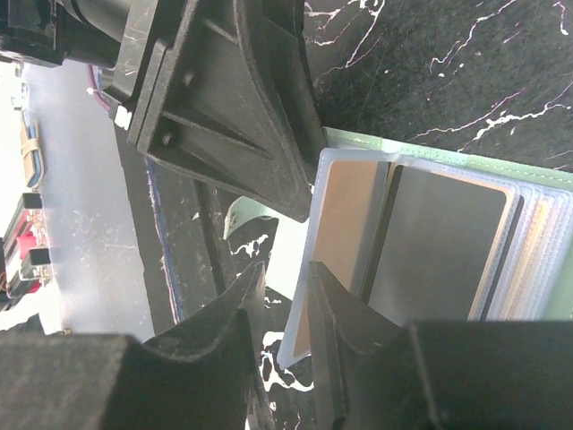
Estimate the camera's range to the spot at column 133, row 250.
42.1 cm
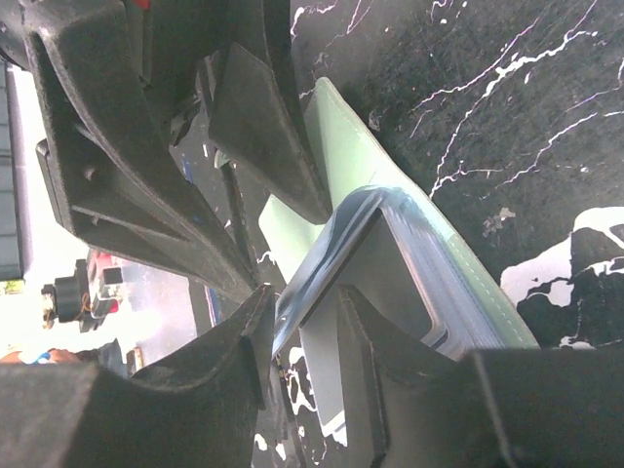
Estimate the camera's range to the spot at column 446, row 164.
15.5 cm
